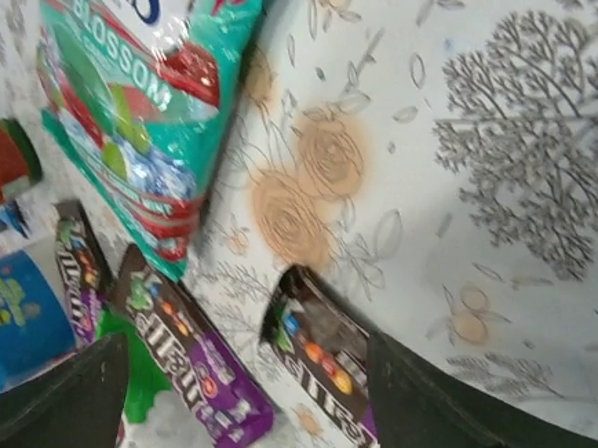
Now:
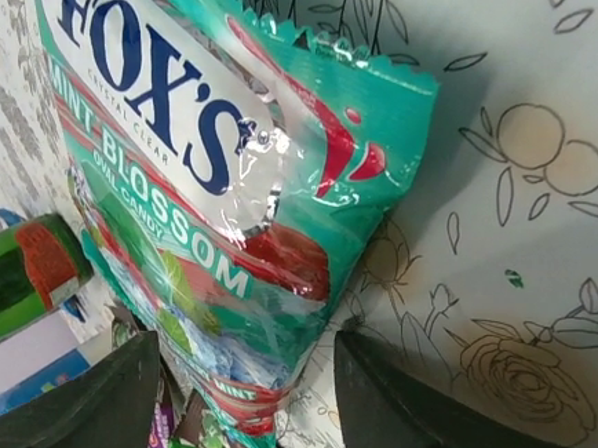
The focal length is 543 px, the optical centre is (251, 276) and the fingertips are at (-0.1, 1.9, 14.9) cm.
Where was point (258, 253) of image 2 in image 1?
[175, 67]
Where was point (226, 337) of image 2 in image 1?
[152, 150]
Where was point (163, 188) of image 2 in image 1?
[116, 29]
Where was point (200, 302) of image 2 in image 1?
[136, 121]
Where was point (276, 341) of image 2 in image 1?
[186, 146]
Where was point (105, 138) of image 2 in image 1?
out of view
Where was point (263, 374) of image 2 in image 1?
[178, 184]
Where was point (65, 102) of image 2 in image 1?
out of view
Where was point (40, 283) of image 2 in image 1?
out of view
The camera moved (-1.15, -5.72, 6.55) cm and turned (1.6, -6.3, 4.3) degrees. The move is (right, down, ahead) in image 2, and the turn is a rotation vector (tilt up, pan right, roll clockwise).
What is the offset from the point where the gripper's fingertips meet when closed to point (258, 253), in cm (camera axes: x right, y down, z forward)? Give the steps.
Match in image 1: (175, 67)
Lens distortion: small
With the camera's turn undone = (175, 67) rotated by (-1.6, 6.3, -4.3) degrees = (221, 90)
Parallax in y = 90 - 253 = -163 px
Pixels from centre = 90 - 276 = -186 px
Depth = (focal length * move down - pixels from centre * move ahead) / parallax = (543 * (-5.72) - (-186) * 6.55) / (-163) = (-3105.96 - (-1218.3)) / (-163) = -1887.66 / (-163) = 11.6 cm
Right of the camera = (x - centre x) * depth / focal length = (258 - 251) * 11.6 / 543 = 0.1 cm
Down from the camera = (y - centre y) * depth / focal length = (253 - 276) * 11.6 / 543 = -0.5 cm
From the fingertips = (right, down, depth) - fingertips = (0.1, -0.5, 11.6) - (-0.1, 1.9, 14.9) = (0.2, -2.4, -3.3) cm
Between the fingers? no
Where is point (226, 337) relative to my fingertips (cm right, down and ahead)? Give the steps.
Match in image 1: (152, 150)
Lens distortion: small
With the camera's turn undone = (152, 150) rotated by (-1.6, 6.3, -4.3) degrees = (205, 173)
Parallax in y = 173 - 337 = -164 px
Pixels from centre = 173 - 276 = -103 px
Depth = (focal length * move down - pixels from centre * move ahead) / parallax = (543 * (-5.72) - (-103) * 6.55) / (-164) = (-3105.96 - (-674.65)) / (-164) = -2431.31 / (-164) = 14.8 cm
Right of the camera = (x - centre x) * depth / focal length = (226 - 251) * 14.8 / 543 = -0.7 cm
Down from the camera = (y - centre y) * depth / focal length = (337 - 276) * 14.8 / 543 = 1.7 cm
From the fingertips = (right, down, depth) - fingertips = (-0.7, 1.7, 14.8) - (-0.1, 1.9, 14.9) = (-0.6, -0.2, -0.1) cm
Between the fingers? yes
